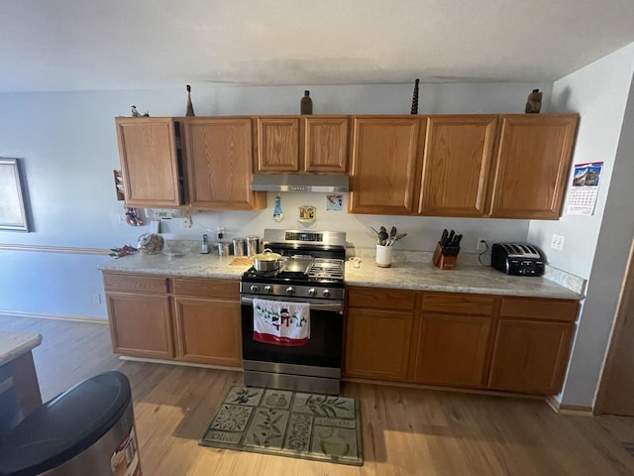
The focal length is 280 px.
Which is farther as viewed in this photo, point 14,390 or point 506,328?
point 506,328

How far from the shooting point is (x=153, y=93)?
2662 mm

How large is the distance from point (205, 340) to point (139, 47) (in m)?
2.15

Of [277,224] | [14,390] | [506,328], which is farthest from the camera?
[277,224]

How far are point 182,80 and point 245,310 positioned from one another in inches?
80.5

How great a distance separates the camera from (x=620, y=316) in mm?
1887

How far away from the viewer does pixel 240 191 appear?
7.84 feet

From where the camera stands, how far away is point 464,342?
6.89 feet

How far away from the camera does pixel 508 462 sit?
168cm

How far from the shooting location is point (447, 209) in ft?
7.39

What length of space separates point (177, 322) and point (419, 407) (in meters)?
2.02

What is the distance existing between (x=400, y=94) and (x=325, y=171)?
37.5 inches

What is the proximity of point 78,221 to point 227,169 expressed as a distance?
1.96m

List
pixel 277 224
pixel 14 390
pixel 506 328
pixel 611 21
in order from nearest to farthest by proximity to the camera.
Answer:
pixel 14 390
pixel 611 21
pixel 506 328
pixel 277 224

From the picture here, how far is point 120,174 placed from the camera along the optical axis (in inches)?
111

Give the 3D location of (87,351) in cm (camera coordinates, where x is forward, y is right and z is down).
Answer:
(267, -219, 108)

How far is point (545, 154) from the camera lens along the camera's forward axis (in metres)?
2.08

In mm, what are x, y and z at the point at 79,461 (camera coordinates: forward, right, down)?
(822, -699, 658)

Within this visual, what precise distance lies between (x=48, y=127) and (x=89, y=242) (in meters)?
1.22

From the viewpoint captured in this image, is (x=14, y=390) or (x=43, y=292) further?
(x=43, y=292)

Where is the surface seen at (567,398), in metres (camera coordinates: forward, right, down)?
(2.04, 1.83, 1.17)

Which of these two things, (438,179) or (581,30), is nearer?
(581,30)

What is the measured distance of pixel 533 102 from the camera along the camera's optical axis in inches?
83.0
